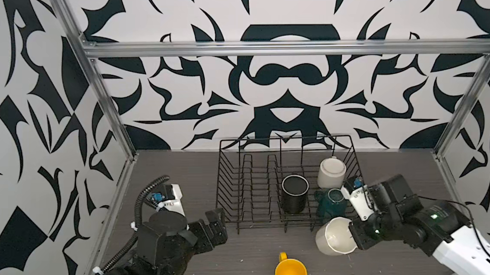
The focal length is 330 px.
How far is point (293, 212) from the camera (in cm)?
103.2
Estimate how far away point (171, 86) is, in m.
1.064
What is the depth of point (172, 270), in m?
0.519
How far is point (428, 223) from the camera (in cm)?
50.7
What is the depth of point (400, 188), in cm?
57.4
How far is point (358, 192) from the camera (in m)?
0.686
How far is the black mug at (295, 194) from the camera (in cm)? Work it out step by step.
Edge pixels: (295, 175), (295, 214)
Actual size ≈ 12.1 cm
Apparent size = 214 - 175 = 39 px
Depth = focal length · actual size / apparent size = 330 · 12.1 / 39 = 102.4 cm
